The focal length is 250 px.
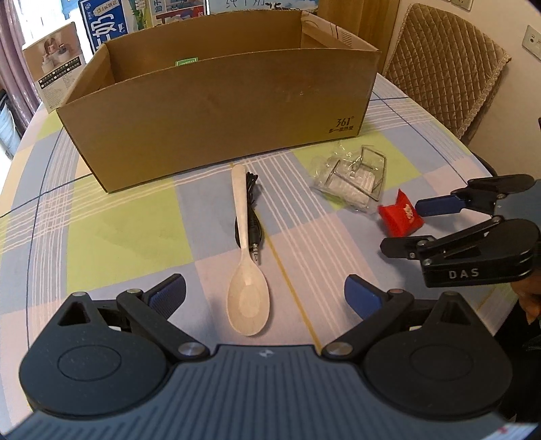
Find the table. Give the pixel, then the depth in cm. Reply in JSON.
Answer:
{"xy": [112, 234], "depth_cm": 22.9}

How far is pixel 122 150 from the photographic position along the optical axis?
21.8 cm

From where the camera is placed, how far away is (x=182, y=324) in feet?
0.605

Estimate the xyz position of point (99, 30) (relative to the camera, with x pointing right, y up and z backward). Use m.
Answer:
(-0.357, 0.396, -0.335)

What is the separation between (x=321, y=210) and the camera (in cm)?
25.1

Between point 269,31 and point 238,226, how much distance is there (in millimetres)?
337

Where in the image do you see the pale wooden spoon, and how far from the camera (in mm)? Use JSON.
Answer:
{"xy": [248, 271], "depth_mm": 208}

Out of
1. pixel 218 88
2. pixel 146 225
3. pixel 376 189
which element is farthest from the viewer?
pixel 376 189

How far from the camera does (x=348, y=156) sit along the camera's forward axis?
0.953 ft

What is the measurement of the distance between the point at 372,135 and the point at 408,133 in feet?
0.241

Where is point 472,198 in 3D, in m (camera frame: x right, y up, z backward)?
(0.191, 0.016, -0.178)

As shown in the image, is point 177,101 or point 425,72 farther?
point 425,72

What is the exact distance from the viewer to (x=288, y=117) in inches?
10.19

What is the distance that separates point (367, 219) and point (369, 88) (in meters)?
0.154

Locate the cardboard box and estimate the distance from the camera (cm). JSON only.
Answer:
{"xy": [216, 112], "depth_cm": 22.4}

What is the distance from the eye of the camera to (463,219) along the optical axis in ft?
0.805

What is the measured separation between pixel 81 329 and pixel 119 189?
246 mm

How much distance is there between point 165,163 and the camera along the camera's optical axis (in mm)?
255

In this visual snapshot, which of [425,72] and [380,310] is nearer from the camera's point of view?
[380,310]

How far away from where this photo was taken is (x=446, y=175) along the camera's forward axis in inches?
11.30
